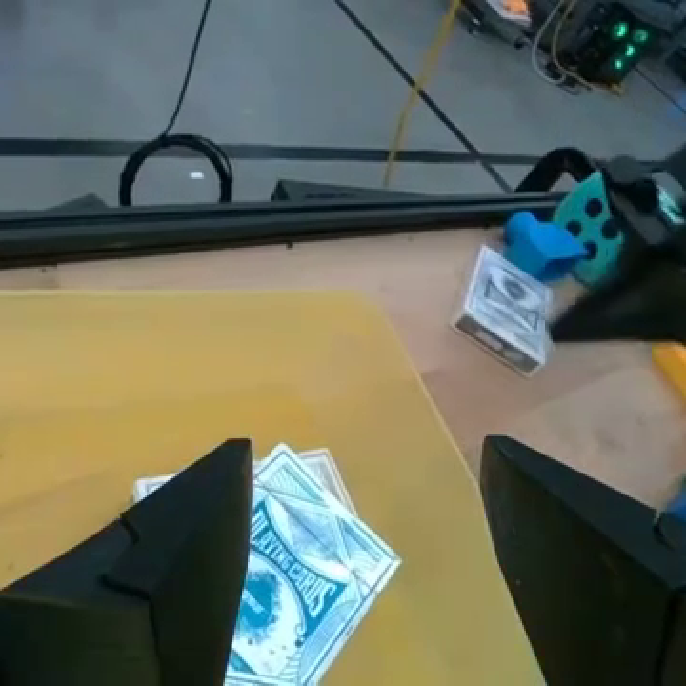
Operator: Judging from the image, how far is the blue brick near column 536, row 241 from the teal dotted die near column 584, row 210?
A. 10.7 cm
B. 7.6 cm
Robot: B
Operator: depth from camera for the teal dotted die
A. 52.9 cm
B. 76.4 cm
C. 110.3 cm
Robot: A
Operator: Width across the blue brick, please.
A. 64.4 cm
B. 13.9 cm
C. 6.5 cm
D. 30.0 cm
Robot: C
Operator: What is the depth value of the blue brick?
A. 86.4 cm
B. 15.7 cm
C. 27.7 cm
D. 48.9 cm
Robot: D
